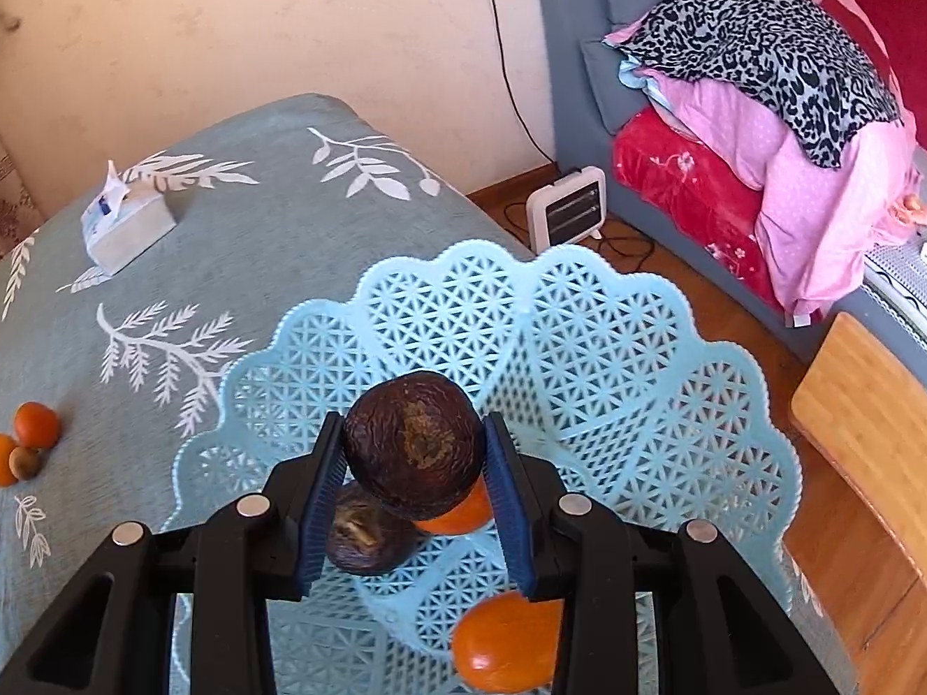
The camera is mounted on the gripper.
<question>If the light-blue lattice basket at (611, 348) stays put, which way does the dark wrinkled fruit at (413, 454) go to reach it, right or left?</question>
<answer>Right</answer>
<question>For the small heater to reach the dark wrinkled fruit at (413, 454), which vertical direction in the image does it need to move?</question>
<answer>Down</answer>
<question>In terms of distance from the camera, is the dark wrinkled fruit at (413, 454) closer or farther than the light-blue lattice basket at (611, 348)?</question>
<answer>Closer</answer>
<question>With the gripper camera view in mind, would the dark wrinkled fruit at (413, 454) be wider than 2.1cm? Return a boolean.</question>
<answer>True</answer>
<question>depth check: moving the dark wrinkled fruit at (413, 454) to the small heater, does it go closer to the camera or farther from it?</question>
<answer>Farther</answer>
<question>In this photo, which way must the light-blue lattice basket at (611, 348) travel vertically to reach the dark wrinkled fruit at (413, 454): up or down?</question>
<answer>Down</answer>
